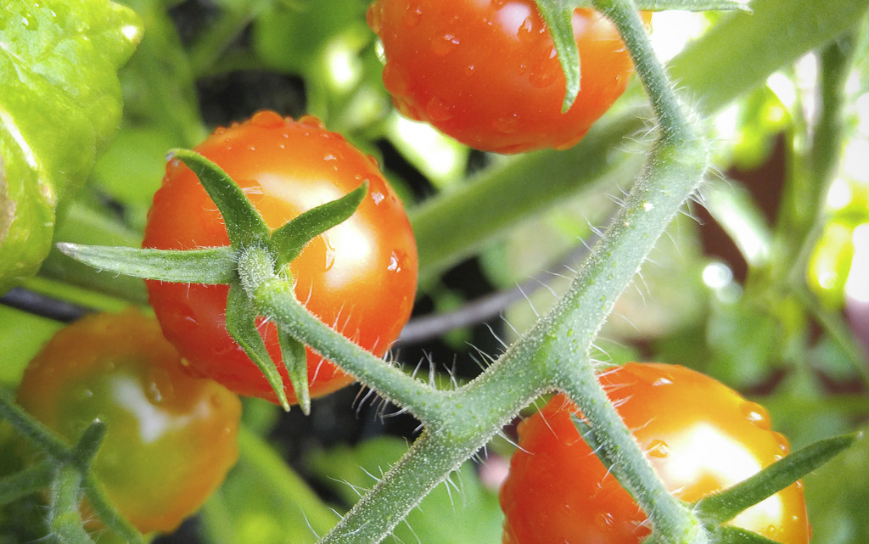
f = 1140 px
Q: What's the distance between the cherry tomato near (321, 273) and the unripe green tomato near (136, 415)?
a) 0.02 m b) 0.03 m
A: b) 0.03 m
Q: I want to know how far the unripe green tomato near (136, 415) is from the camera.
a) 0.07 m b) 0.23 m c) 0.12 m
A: c) 0.12 m
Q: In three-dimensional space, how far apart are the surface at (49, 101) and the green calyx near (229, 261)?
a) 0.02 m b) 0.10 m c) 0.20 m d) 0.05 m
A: a) 0.02 m
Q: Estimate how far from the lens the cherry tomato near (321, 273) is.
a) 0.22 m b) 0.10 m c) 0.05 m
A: b) 0.10 m
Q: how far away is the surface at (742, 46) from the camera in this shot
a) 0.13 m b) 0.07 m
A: a) 0.13 m
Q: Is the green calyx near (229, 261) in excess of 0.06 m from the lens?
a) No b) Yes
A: b) Yes
